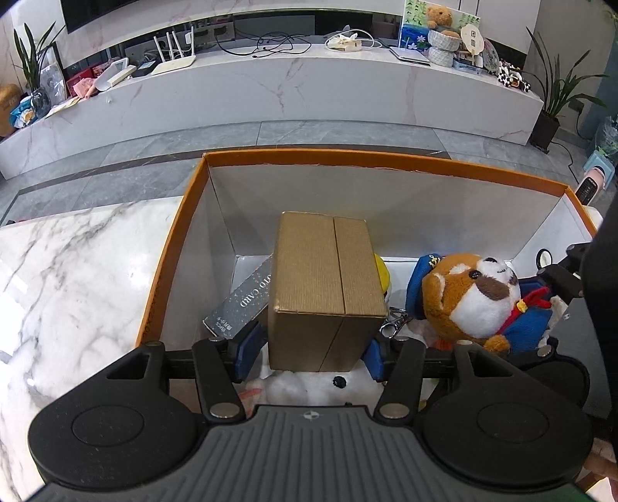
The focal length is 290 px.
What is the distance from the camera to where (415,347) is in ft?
0.30

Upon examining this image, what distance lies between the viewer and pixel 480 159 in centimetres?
103.4

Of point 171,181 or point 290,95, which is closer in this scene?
point 171,181

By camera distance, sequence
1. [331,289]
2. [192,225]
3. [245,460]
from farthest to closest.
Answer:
[192,225] > [331,289] > [245,460]

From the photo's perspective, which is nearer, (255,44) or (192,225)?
(192,225)

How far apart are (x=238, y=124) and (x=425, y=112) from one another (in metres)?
0.83

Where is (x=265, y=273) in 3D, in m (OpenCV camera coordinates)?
(-0.028, 0.010, 0.182)

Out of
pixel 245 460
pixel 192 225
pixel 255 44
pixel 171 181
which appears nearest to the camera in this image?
pixel 245 460

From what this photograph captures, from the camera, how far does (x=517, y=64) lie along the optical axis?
0.98m

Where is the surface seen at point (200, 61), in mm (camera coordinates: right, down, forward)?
(-456, -815, 928)

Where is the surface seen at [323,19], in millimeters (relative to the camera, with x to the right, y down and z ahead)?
(64, -1148, 1028)

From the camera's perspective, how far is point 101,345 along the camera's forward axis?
0.673 feet

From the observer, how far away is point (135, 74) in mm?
937

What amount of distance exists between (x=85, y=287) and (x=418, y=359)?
316mm

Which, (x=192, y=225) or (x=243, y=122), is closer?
(x=192, y=225)

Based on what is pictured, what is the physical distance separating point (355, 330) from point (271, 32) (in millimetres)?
1454

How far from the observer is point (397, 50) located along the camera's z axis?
1.00m

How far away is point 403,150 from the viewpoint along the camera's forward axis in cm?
103.2

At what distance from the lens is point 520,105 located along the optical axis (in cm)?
97.2

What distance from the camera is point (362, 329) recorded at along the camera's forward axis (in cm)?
10.5

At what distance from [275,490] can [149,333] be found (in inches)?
3.62

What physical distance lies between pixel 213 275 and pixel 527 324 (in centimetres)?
19.8

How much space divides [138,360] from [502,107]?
60.52 inches
